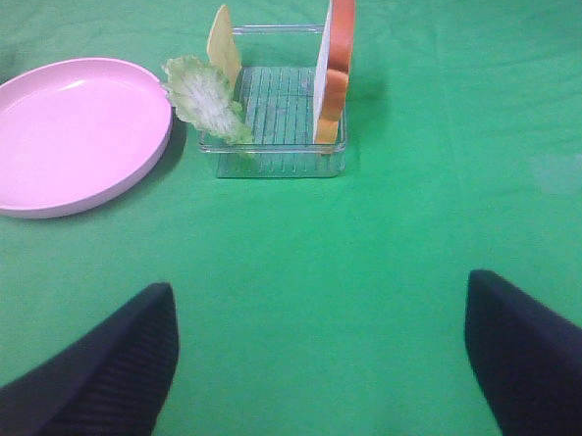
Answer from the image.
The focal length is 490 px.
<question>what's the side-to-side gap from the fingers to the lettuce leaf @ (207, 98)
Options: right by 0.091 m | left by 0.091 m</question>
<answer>left by 0.091 m</answer>
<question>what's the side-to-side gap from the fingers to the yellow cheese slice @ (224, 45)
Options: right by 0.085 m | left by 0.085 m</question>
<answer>left by 0.085 m</answer>
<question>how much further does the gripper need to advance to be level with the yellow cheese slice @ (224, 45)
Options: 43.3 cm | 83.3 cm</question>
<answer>43.3 cm</answer>
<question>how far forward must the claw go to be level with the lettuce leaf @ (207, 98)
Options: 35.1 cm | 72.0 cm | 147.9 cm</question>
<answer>35.1 cm</answer>
